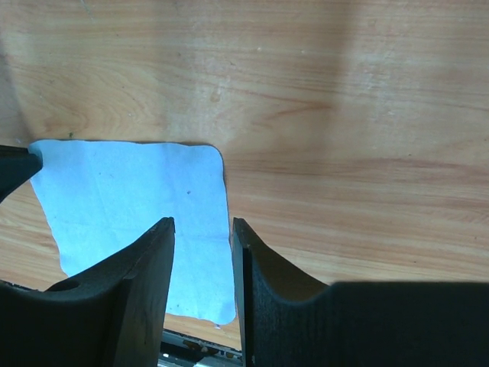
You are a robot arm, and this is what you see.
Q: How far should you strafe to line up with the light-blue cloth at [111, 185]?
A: Left by 5.9 cm.
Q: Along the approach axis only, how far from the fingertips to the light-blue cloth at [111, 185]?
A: About 5.0 cm.
